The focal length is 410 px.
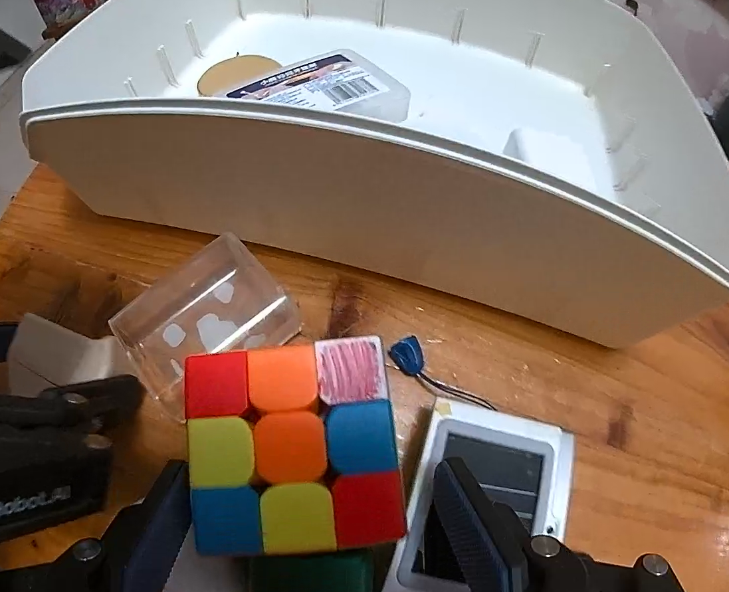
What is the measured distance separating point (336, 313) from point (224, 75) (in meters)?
0.164

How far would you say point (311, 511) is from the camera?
86mm

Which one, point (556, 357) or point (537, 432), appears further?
point (556, 357)

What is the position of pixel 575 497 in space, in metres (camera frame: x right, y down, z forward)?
(0.091, 0.079, 0.140)

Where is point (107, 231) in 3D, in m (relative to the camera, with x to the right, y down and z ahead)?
(-0.127, -0.037, 0.177)

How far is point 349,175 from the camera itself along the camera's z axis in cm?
11.6

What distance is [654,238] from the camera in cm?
9.5

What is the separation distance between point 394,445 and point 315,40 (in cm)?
27.8

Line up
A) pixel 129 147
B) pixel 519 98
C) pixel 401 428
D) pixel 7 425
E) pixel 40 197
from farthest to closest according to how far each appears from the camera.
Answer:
pixel 519 98 → pixel 40 197 → pixel 401 428 → pixel 129 147 → pixel 7 425

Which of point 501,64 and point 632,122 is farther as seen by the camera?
point 501,64

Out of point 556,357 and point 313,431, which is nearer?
point 313,431

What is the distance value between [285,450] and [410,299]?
0.094 meters

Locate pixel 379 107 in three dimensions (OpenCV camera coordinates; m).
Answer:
(0.009, -0.089, 0.181)

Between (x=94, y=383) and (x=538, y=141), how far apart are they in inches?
8.66

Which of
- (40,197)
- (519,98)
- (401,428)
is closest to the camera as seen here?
(401,428)

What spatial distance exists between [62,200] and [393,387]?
20.8 cm

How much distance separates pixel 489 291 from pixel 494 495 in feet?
0.251

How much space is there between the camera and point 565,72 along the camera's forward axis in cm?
25.7

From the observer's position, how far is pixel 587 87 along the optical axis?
0.258 meters

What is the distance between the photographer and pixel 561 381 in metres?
0.161

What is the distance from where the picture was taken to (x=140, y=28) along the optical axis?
0.577 feet

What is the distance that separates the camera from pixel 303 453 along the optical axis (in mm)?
92

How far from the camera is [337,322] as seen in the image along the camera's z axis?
0.539ft
